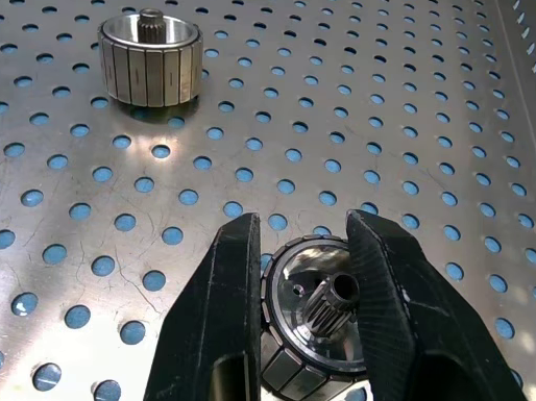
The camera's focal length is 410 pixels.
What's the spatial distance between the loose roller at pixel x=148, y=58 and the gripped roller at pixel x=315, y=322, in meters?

0.103 meters

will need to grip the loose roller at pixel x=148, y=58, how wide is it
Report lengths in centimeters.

3.7 centimeters

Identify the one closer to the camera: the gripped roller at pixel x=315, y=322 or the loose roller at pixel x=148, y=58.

the gripped roller

